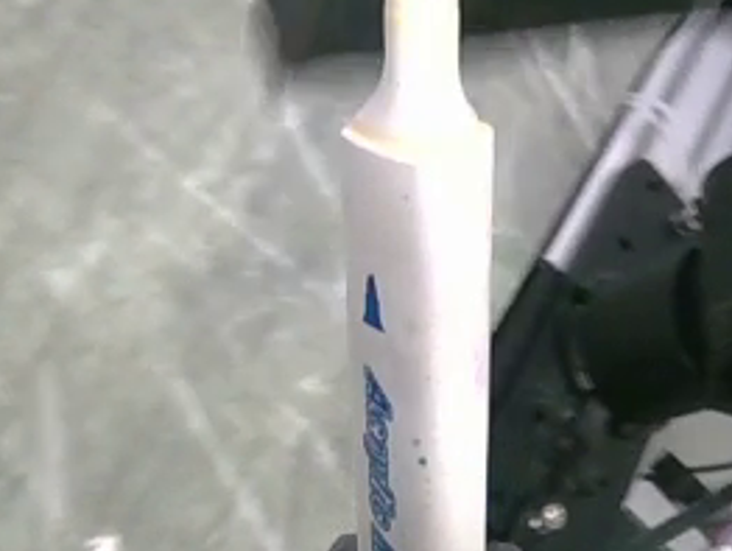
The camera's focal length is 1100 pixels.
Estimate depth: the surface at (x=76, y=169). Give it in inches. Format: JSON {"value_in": 13.9}
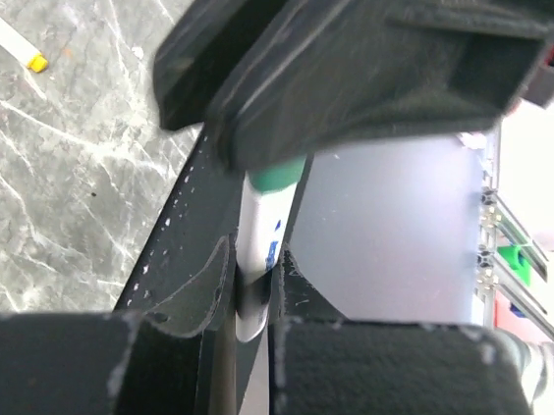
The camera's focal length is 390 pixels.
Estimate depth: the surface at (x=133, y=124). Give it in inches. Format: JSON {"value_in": 11.2}
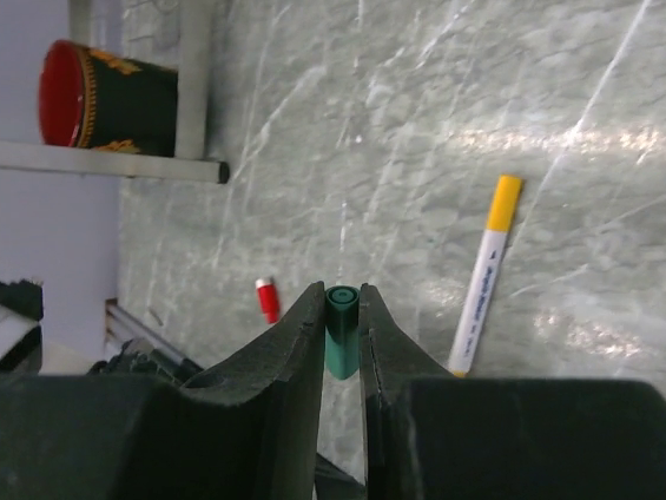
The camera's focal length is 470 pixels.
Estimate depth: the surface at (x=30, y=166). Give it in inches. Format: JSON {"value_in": 14.4}
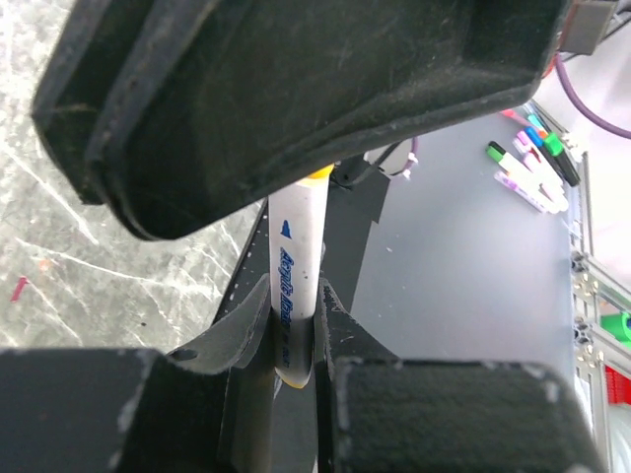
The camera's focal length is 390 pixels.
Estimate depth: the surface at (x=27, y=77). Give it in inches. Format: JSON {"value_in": 11.7}
